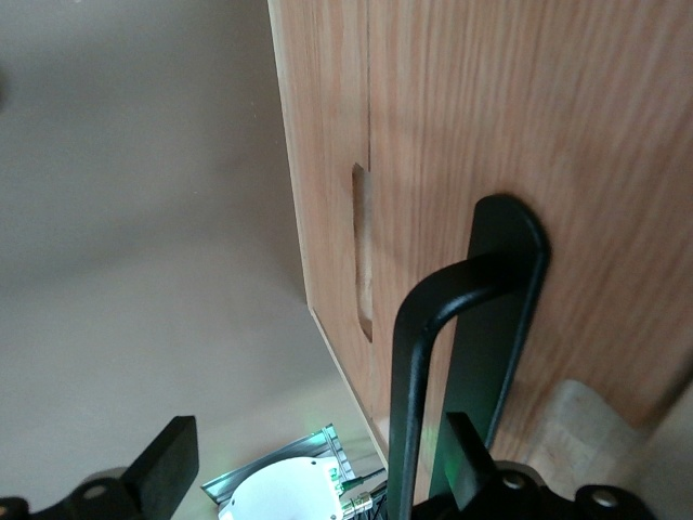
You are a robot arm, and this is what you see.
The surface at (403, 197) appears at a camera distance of 0.179 m.
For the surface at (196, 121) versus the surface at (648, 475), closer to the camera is the surface at (648, 475).
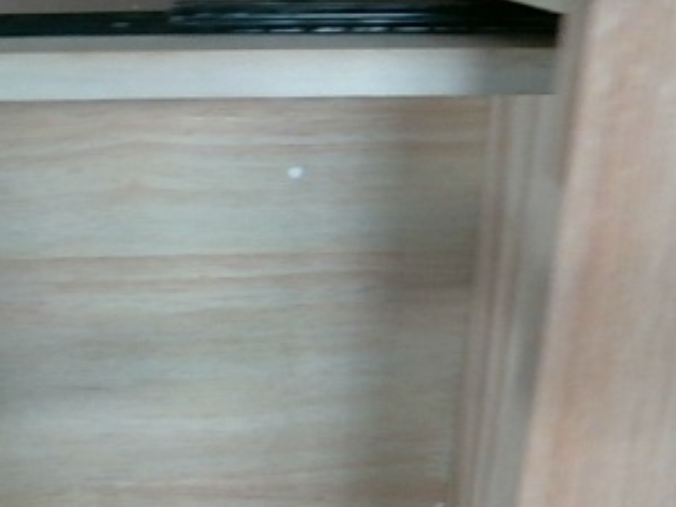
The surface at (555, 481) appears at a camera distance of 0.243 m.
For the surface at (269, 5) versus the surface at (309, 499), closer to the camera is the surface at (269, 5).
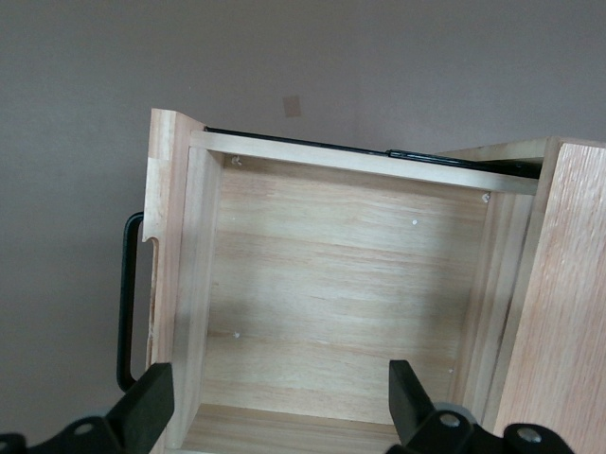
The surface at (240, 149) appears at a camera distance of 0.282 m.
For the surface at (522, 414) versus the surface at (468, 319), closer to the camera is the surface at (522, 414).
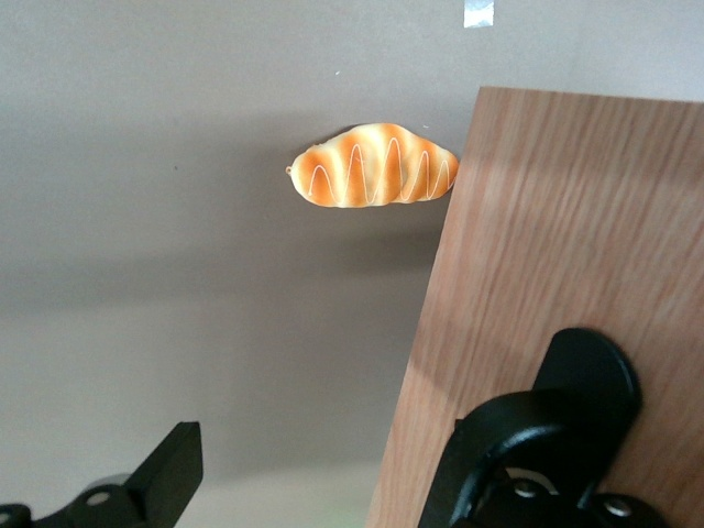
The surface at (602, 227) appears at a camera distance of 0.121 m.
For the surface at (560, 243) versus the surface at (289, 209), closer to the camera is the surface at (560, 243).
